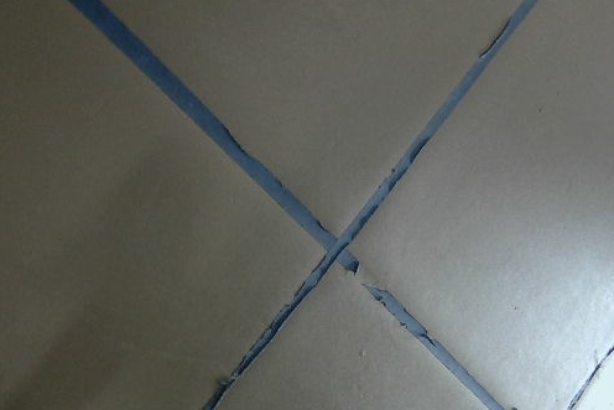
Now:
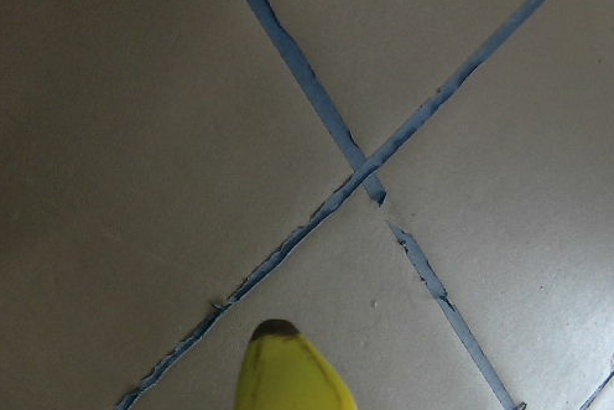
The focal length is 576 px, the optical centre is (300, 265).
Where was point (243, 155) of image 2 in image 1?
[228, 260]
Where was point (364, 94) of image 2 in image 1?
[327, 188]
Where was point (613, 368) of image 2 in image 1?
[597, 362]
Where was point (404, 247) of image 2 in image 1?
[381, 302]
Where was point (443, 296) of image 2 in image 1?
[424, 334]
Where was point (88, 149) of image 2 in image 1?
[99, 284]
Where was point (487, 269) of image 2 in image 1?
[461, 304]
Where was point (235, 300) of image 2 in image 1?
[238, 375]
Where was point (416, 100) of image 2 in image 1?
[374, 182]
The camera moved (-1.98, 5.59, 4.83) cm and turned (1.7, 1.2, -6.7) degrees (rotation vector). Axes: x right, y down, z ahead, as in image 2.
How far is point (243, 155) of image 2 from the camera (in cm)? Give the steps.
In image 1: (228, 260)
Lens distortion: small
With the camera's turn undone = (228, 260) rotated by (-1.7, -1.2, 6.7) degrees = (216, 268)
Disparity in y = 268 − 155 = 113 px
Pixels from centre = 268 − 265 = 3 px
Depth = (focal length × move down − pixels from centre × move ahead) ÷ disparity = (576 × 5.59 − 3 × 4.83) ÷ 113 = (3219.84 − 14.49) ÷ 113 = 3205.35 ÷ 113 = 28.4 cm
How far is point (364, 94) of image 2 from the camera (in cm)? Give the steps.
In image 1: (327, 188)
Lens distortion: small
With the camera's turn undone = (327, 188) rotated by (-1.7, -1.2, 6.7) degrees = (323, 208)
Disparity in y = 208 − 94 = 114 px
Pixels from centre = 208 − 265 = -57 px
Depth = (focal length × move down − pixels from centre × move ahead) ÷ disparity = (576 × 5.59 − (-57) × 4.83) ÷ 114 = (3219.84 − (-275.31)) ÷ 114 = 3495.15 ÷ 114 = 30.7 cm
